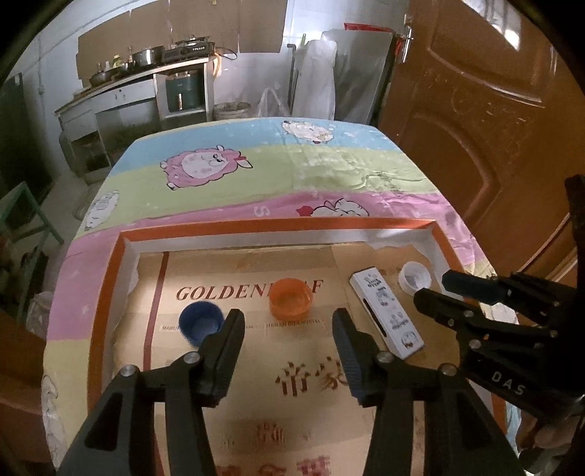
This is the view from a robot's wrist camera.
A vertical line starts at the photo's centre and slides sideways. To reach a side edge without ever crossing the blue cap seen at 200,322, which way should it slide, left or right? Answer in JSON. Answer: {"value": "right"}
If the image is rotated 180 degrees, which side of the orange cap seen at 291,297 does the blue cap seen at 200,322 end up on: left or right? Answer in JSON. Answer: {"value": "right"}
